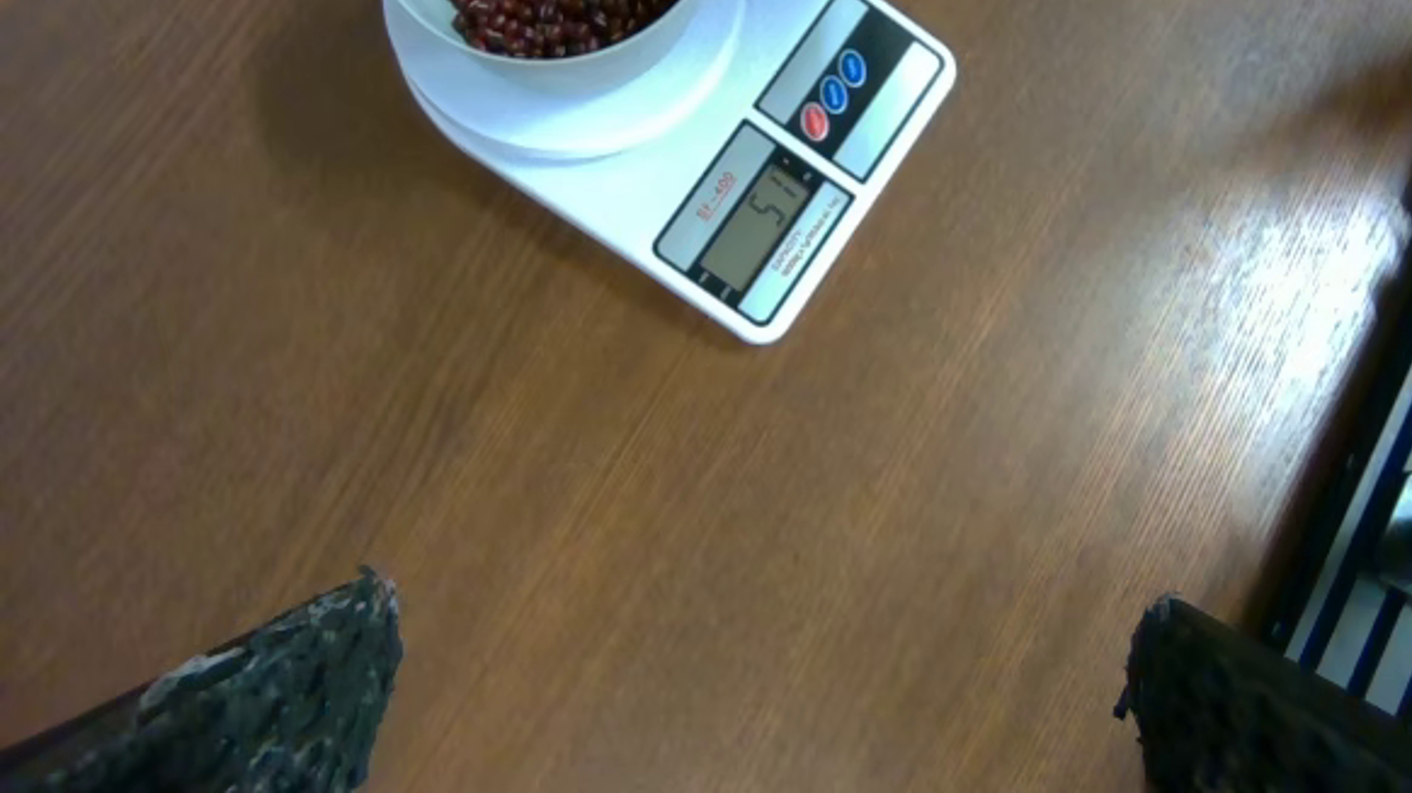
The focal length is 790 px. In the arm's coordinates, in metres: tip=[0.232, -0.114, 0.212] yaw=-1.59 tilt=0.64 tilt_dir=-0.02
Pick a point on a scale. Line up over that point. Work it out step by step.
Scale: pixel (719, 166)
Where the gripper would land: (774, 542)
Gap right in the image ≈ -0.025 m
Gap up in the image ≈ 0.149 m
Image right, in the arm's axes = (cos(yaw), sin(yaw)) = (cos(-1.59), sin(-1.59)) = (-0.019, -1.000)
Image up, in the arm's axes = (-sin(yaw), cos(yaw)) = (1.000, -0.019)
Move = gap right × image right + gap up × image up = -0.025 × (-0.019, -1.000) + 0.149 × (1.000, -0.019) = (0.149, 0.022) m
Target = tip + move = (0.232, -0.114) + (0.149, 0.022) = (0.381, -0.092) m
Distance to move = √(0.149² + 0.022²) = 0.151 m
Lined up already (within 0.02 m)? 0.151 ≥ 0.02, so no
